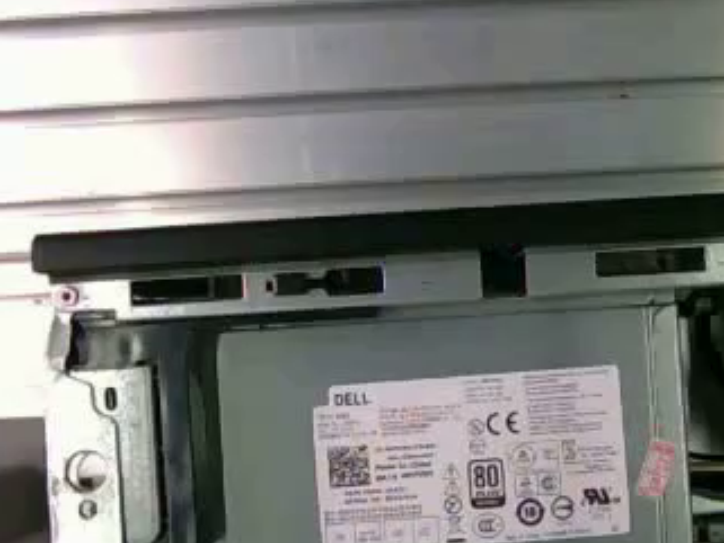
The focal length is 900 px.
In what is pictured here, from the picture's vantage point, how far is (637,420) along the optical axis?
0.712 ft

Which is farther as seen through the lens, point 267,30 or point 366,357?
point 267,30

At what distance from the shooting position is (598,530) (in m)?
0.216

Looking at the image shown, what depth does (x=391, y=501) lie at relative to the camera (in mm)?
221

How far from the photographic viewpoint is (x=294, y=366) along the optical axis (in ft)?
0.738

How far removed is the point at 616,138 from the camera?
0.381 m

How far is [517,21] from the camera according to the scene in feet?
1.277

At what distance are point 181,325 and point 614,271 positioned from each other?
10.5 cm

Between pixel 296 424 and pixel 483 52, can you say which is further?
pixel 483 52

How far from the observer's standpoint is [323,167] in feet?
1.280

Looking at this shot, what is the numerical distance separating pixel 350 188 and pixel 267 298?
0.177 metres

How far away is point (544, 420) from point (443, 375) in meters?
0.028

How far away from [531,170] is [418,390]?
0.611 feet

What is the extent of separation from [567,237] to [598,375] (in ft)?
0.119

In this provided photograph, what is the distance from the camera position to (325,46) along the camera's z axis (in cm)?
39.5

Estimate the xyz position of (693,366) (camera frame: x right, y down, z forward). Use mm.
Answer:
(140, 40, 364)

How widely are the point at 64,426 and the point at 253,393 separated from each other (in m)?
0.044

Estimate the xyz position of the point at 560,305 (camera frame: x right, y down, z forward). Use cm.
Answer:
(4.9, 0.8, 21.9)

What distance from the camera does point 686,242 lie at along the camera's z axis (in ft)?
0.693

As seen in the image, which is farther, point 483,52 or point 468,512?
point 483,52

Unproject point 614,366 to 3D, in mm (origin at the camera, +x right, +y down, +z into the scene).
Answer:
(63, 24, 218)
